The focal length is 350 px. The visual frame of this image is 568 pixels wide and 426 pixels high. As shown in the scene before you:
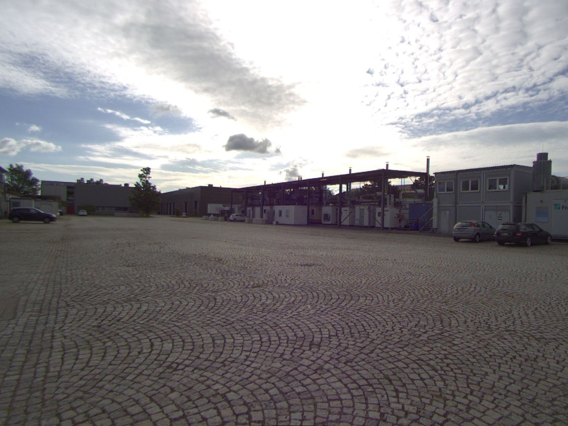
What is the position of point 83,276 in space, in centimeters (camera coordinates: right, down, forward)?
(-417, 128, 744)

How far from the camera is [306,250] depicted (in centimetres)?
1321

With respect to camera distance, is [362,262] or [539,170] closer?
[362,262]

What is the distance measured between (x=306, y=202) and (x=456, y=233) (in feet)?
103

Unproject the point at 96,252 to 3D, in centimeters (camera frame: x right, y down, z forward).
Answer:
(-619, 127, 1183)

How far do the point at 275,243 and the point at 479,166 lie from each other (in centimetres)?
2303

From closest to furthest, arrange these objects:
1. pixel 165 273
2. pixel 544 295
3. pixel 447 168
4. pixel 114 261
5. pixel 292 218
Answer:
1. pixel 544 295
2. pixel 165 273
3. pixel 114 261
4. pixel 447 168
5. pixel 292 218

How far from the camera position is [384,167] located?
1650 inches

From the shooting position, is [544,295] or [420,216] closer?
[544,295]

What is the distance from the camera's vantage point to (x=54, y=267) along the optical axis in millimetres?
9018

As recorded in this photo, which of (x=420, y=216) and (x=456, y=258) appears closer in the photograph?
(x=456, y=258)

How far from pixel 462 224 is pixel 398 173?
2000 centimetres

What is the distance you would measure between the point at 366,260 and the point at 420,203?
30.9 m

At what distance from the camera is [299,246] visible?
49.6 ft

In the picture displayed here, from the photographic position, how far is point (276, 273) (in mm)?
8108

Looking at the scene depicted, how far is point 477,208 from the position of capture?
99.4 ft

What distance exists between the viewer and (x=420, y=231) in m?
31.6

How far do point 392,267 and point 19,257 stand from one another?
1068cm

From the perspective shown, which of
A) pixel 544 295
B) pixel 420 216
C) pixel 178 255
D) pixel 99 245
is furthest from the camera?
pixel 420 216

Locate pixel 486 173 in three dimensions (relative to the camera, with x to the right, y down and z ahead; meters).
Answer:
(17.56, -3.26, 29.60)

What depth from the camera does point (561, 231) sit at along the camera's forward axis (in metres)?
24.9

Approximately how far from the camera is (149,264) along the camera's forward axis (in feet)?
30.4

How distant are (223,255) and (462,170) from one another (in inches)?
1093
